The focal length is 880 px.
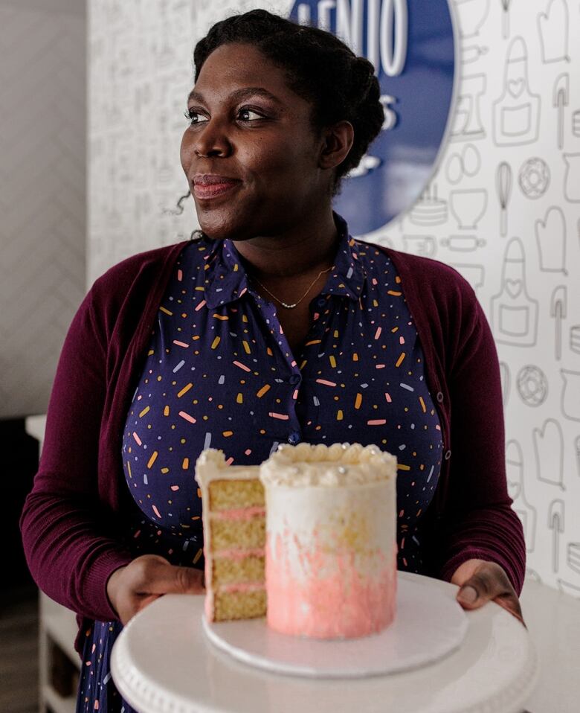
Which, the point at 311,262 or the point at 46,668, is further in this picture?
the point at 46,668

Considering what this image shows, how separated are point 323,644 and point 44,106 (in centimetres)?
380

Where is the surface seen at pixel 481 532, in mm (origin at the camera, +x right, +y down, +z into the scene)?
(241, 222, 1114)

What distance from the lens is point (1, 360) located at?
4.12 meters

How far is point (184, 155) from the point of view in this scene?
1053 mm

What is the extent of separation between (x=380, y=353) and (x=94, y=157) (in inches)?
92.0

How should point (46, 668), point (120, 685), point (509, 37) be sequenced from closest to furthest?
point (120, 685) → point (509, 37) → point (46, 668)

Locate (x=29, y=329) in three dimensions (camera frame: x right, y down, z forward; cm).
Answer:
(-123, -13, 416)

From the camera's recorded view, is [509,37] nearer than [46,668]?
Yes

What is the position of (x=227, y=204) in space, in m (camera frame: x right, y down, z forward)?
(-0.07, -0.18, 1.02)

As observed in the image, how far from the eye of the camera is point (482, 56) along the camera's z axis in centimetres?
159

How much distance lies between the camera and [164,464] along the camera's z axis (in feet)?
3.39

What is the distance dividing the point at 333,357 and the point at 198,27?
1.74 metres

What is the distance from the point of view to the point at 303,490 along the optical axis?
732 mm

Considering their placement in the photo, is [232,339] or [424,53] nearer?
[232,339]

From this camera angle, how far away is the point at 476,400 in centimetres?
118

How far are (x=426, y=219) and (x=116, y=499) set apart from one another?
0.92 m

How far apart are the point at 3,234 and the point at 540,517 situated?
10.4 feet

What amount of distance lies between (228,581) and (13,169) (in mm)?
3632

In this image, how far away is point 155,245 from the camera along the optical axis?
2793 millimetres

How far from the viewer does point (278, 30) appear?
1.10m

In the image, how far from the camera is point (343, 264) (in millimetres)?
1167

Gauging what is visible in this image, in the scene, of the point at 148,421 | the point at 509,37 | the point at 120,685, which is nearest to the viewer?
the point at 120,685
